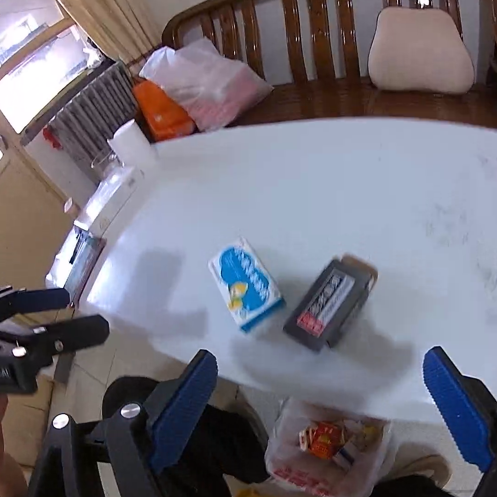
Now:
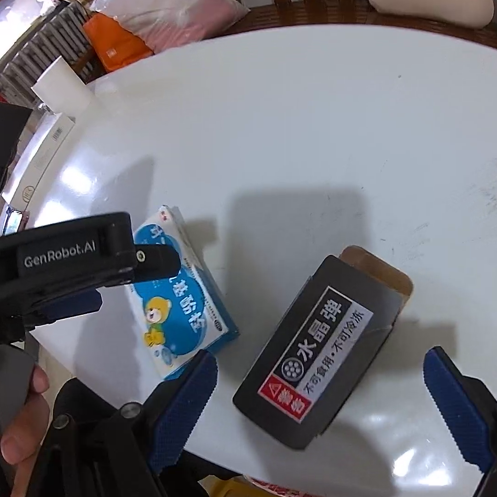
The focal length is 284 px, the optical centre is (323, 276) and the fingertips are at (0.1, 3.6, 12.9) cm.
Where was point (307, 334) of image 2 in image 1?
[323, 291]
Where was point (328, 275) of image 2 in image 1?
[334, 265]
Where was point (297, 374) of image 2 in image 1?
[317, 311]
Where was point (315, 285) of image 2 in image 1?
[327, 270]
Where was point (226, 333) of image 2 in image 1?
[280, 299]
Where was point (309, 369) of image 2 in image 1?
[323, 308]
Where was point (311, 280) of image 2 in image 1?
[325, 267]
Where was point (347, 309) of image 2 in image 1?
[343, 278]
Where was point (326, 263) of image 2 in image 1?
[333, 262]
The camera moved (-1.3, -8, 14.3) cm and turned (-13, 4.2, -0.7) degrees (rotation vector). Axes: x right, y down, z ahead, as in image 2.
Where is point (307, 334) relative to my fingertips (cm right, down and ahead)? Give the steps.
Match in image 1: (323, 291)
Lens distortion: small
Corrected for the turn = (323, 291) rotated by (13, -4.2, 0.7) degrees = (302, 226)
Parallax in y = 226 - 334 = -108 px
Pixels from centre = 226 - 276 = -50 px
Depth = (focal length * move down - pixels from centre * move ahead) / parallax = (284 * (-8) - (-50) * 14.3) / (-108) = (-2272 - (-715)) / (-108) = -1557 / (-108) = 14.4 cm
Right of the camera = (x - centre x) * depth / focal length = (307 - 323) * 14.4 / 284 = -0.8 cm
Down from the camera = (y - centre y) * depth / focal length = (334 - 276) * 14.4 / 284 = 2.9 cm
Offset = (right, down, depth) - fingertips = (-0.8, 2.9, 14.4) - (0.1, 3.6, 12.9) = (-0.9, -0.7, 1.5) cm
Would the fingertips close on that exact spot? no
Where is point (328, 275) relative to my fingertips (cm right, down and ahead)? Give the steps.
Match in image 1: (334, 265)
Lens distortion: small
Corrected for the turn = (334, 265) rotated by (13, -4.2, 0.7) degrees = (314, 199)
Parallax in y = 199 - 275 = -76 px
Pixels from centre = 199 - 276 = -77 px
Depth = (focal length * move down - pixels from centre * move ahead) / parallax = (284 * (-8) - (-77) * 14.3) / (-76) = (-2272 - (-1101.1)) / (-76) = -1170.9 / (-76) = 15.4 cm
Right of the camera = (x - centre x) * depth / focal length = (328 - 323) * 15.4 / 284 = 0.3 cm
Down from the camera = (y - centre y) * depth / focal length = (275 - 276) * 15.4 / 284 = -0.1 cm
Offset = (right, down, depth) - fingertips = (0.3, -0.1, 15.4) - (0.1, 3.6, 12.9) = (0.2, -3.7, 2.5) cm
Would the fingertips close on that exact spot? no
